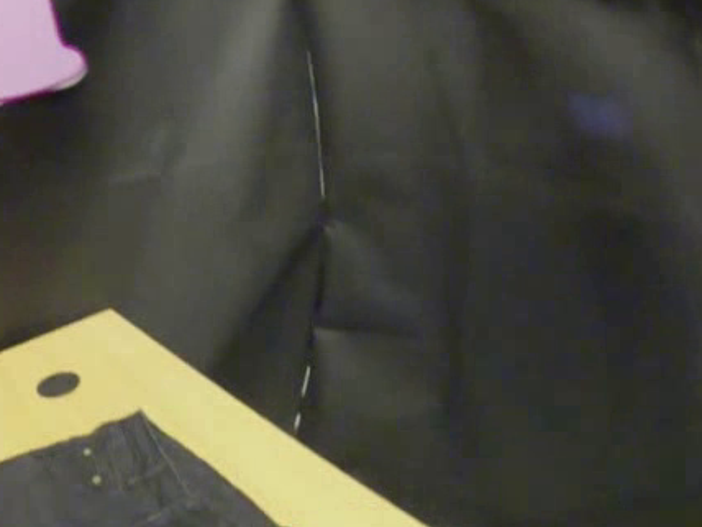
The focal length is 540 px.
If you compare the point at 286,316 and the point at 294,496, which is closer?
the point at 294,496

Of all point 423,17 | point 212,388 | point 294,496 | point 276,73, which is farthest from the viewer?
point 276,73

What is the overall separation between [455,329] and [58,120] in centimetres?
66.4

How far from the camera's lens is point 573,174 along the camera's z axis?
0.654 m

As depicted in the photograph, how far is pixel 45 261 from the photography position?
2.090 ft

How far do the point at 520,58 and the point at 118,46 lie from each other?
57.0 centimetres

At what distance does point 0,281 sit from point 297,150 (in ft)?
1.866

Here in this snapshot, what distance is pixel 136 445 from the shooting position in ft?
1.407

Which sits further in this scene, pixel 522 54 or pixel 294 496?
pixel 522 54

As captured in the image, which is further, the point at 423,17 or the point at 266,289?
the point at 266,289

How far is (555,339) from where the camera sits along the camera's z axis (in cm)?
72.3

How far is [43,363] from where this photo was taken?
0.576 meters

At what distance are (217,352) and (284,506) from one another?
1.815ft

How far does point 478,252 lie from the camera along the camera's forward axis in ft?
2.443

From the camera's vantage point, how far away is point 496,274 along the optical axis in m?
0.741

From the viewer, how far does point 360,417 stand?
0.915 metres

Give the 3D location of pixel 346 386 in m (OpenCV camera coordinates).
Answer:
(0.000, 0.246, 0.931)

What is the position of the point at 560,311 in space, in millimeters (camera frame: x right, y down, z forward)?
(305, 63, 711)

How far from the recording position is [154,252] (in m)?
0.779

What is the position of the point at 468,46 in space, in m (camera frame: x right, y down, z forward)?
(0.195, -0.340, 0.685)

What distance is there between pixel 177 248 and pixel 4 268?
286 mm

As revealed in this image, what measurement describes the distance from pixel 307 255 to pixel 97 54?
53.7cm

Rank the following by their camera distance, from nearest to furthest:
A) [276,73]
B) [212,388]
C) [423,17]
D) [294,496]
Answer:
1. [294,496]
2. [212,388]
3. [423,17]
4. [276,73]
